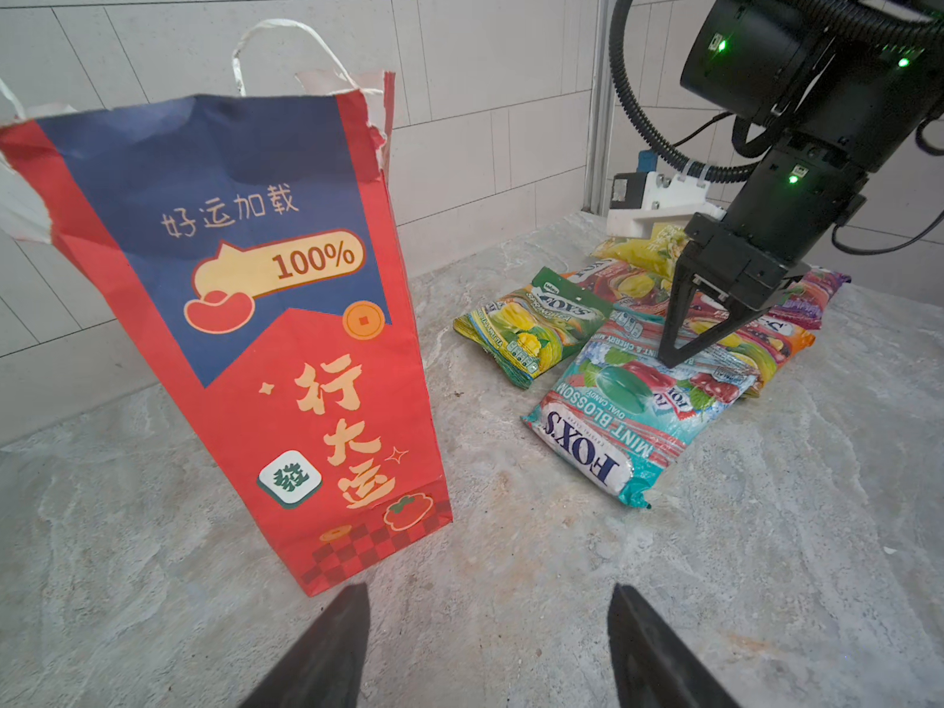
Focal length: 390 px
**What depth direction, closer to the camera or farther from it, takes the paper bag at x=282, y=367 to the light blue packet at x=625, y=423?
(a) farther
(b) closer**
a

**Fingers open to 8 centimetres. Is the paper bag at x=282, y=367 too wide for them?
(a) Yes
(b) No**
a

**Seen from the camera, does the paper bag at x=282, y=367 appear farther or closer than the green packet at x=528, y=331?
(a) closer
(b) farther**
a

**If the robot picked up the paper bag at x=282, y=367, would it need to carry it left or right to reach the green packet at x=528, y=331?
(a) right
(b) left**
a

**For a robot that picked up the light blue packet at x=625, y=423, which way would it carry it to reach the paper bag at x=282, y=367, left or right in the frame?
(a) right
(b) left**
b

